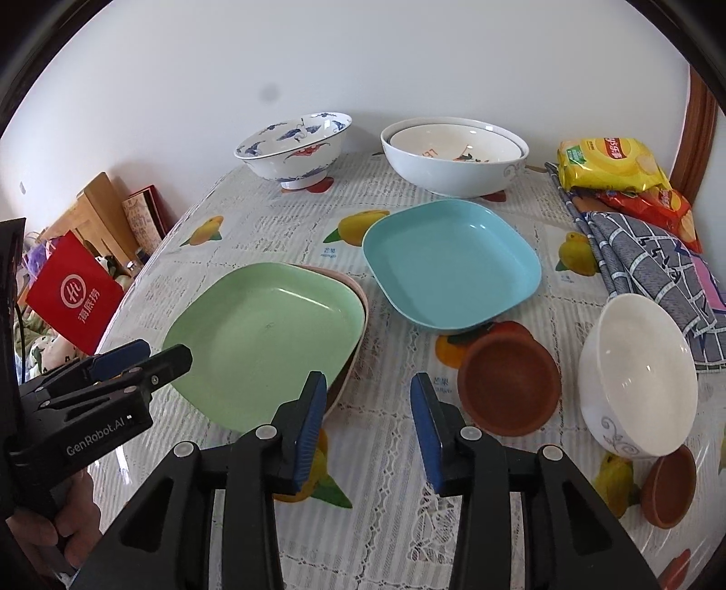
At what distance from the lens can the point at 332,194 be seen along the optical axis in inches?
14.10

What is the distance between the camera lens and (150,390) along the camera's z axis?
0.114 meters

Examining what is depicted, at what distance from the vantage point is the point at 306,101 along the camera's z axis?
383 mm

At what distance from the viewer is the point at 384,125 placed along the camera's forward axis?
40.3 centimetres

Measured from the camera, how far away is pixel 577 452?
0.141m

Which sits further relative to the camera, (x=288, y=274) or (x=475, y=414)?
(x=288, y=274)

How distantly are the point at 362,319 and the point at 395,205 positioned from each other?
0.180m

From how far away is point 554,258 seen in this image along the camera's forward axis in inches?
9.69

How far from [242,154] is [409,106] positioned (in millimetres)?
277

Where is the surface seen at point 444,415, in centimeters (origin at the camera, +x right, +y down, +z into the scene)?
(2.5, 3.6, 8.7)

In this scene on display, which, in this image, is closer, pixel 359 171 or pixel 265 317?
pixel 265 317

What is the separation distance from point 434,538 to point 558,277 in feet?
0.827

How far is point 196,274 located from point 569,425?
409mm

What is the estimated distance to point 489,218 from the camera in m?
0.252

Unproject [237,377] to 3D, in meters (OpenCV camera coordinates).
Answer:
(-0.105, 0.054, 0.201)

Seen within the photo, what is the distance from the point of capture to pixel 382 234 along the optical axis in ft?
0.859

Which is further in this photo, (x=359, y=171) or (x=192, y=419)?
(x=359, y=171)

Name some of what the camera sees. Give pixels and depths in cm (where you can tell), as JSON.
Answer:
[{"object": "small white bowl", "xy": [640, 377]}, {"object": "checked cloth", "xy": [645, 259]}, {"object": "pink plate", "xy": [350, 283]}, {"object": "blue plate", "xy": [451, 263], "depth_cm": 24.9}, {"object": "brown dish", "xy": [509, 386], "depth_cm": 16.8}]
